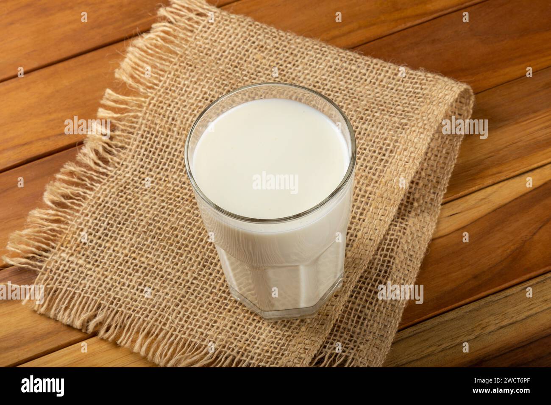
Between the glass rim and the glass base, the lens is nearest to the glass rim.
The distance from the drinking glass at (281, 243) to the glass base at (290, 311) is 8.6 centimeters.
When the spot at (289, 117) and the spot at (119, 170) are compared by distance to the camera, the closer is the spot at (289, 117).
The segment joining the glass rim at (281, 219) and the glass of milk at (274, 193) has a length of 2.0 centimeters.
